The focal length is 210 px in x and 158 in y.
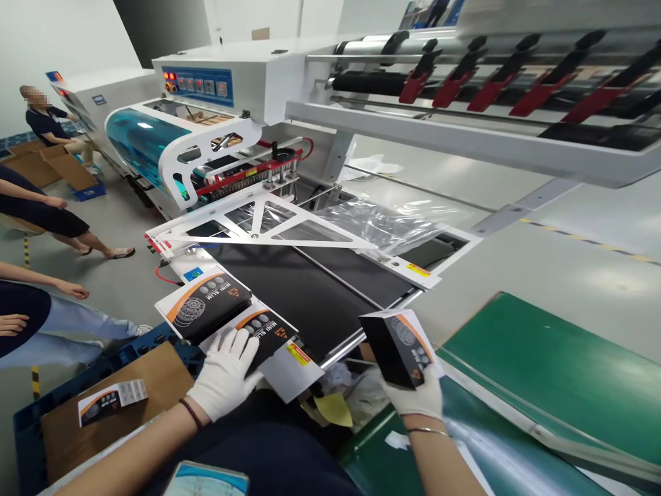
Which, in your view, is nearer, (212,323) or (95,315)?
(212,323)

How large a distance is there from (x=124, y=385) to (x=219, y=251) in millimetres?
988

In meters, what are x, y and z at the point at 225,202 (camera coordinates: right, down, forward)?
(-0.422, -0.261, 0.838)

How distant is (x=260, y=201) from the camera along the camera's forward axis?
879mm

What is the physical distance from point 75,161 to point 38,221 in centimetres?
146.0

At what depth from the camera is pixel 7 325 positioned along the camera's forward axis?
30.3 cm

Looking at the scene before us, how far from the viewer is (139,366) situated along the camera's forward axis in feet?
2.935

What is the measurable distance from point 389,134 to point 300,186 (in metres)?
0.831

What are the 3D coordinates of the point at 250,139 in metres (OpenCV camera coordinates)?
(-0.294, -0.575, 0.799)

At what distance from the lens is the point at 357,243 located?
2.799 ft

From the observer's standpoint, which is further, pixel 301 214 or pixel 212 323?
pixel 301 214

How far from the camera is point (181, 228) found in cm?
70.4

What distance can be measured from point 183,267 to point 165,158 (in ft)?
1.789

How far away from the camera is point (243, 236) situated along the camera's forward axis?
75.0cm

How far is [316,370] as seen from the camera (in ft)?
2.037

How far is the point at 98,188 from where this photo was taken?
5.764 ft

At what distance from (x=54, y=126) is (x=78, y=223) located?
2096 millimetres

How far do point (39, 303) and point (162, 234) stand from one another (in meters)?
0.592

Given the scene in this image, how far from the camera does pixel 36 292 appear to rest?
45.1cm

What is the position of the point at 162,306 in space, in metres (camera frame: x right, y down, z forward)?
(-0.320, 0.162, 0.347)

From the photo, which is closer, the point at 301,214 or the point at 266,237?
the point at 266,237
